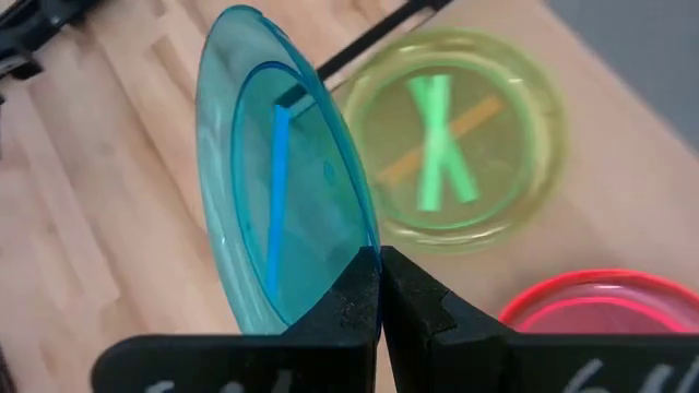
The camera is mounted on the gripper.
Taking the surface at (x=666, y=324) as the reference, the surface at (x=47, y=60) is farther away by 0.337m.
The surface at (x=409, y=295) sits 0.073m from the camera.
In this image, the depth of the surface at (x=374, y=252) is roughly 0.099m.
The estimated distance from the surface at (x=47, y=60) to the surface at (x=601, y=92) is 0.719m.
The surface at (x=666, y=324) lies at a distance from the surface at (x=173, y=312) of about 0.468m.
